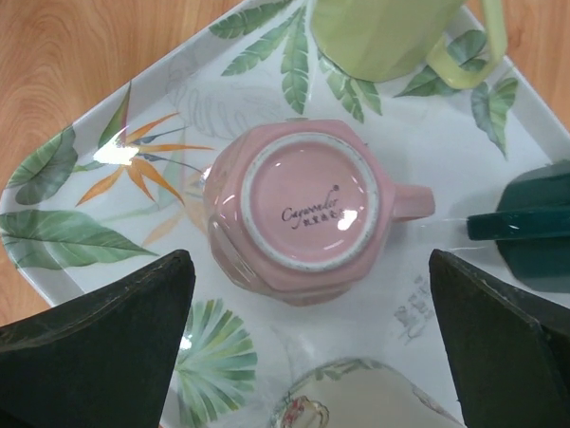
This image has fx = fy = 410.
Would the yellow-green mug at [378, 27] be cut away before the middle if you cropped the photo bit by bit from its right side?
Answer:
Yes
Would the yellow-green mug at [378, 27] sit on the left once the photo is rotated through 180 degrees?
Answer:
Yes
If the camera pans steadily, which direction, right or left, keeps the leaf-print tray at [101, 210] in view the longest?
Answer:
Left
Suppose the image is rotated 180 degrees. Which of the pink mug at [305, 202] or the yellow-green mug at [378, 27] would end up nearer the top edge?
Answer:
The pink mug
